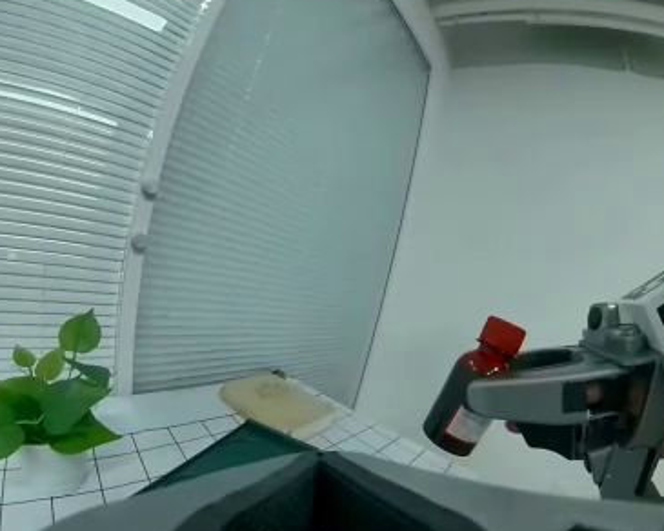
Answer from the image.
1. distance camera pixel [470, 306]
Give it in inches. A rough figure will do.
44 in
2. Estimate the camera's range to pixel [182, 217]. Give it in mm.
557 mm
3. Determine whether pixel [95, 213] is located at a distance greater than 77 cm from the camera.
no
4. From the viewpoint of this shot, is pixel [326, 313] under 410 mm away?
no
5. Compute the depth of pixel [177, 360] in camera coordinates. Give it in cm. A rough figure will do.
57 cm
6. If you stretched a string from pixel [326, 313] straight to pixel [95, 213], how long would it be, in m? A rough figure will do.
0.77 m
